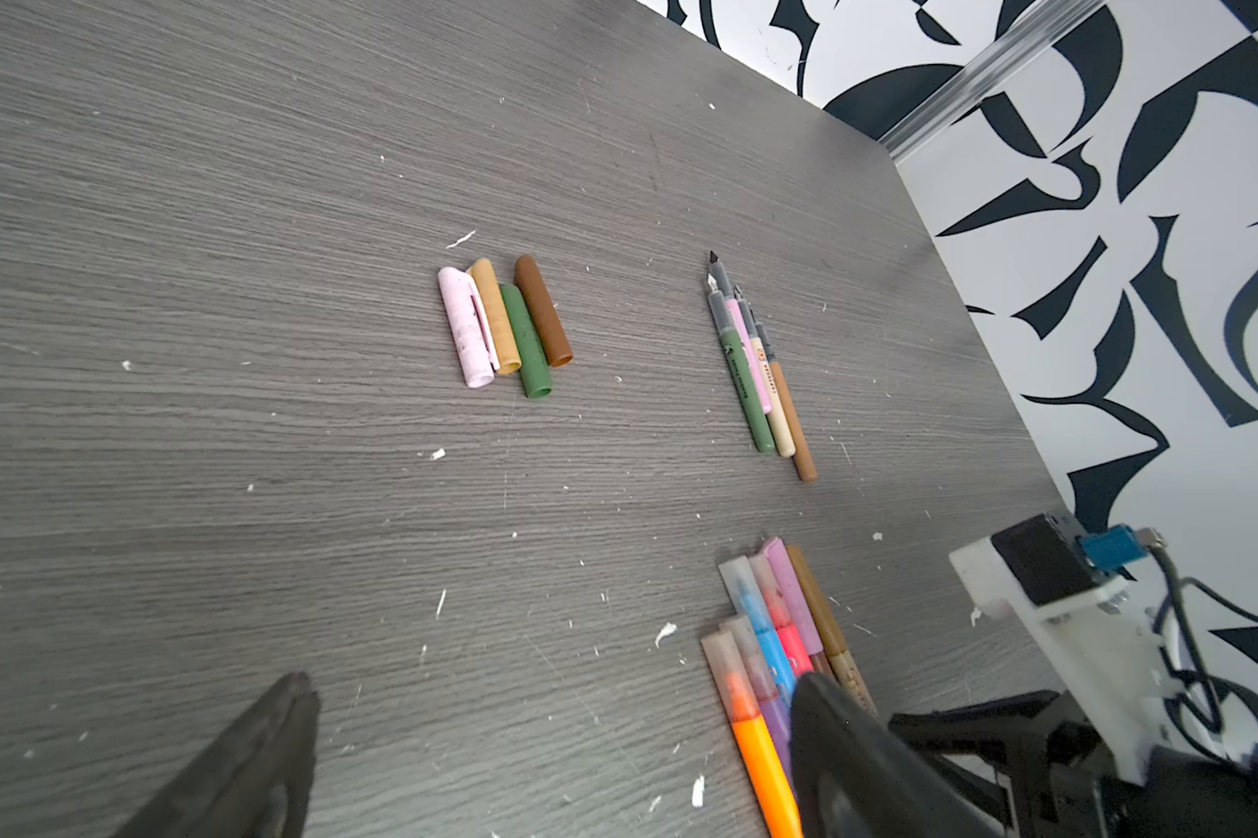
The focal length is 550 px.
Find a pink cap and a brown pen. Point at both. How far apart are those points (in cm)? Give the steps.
Pink cap: pixel (459, 290), depth: about 27.0 cm
Brown pen: pixel (837, 649), depth: about 30.1 cm
Gap in the image plane: about 26.9 cm
Depth gap = 30.1 - 27.0 = 3.1 cm
Straight-line distance = sqrt(gap in the image plane^2 + depth gap^2) = sqrt(26.9^2 + 3.1^2) = 27.1 cm
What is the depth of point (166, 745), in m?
0.161
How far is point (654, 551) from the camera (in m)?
0.281
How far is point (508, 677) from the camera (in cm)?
21.9
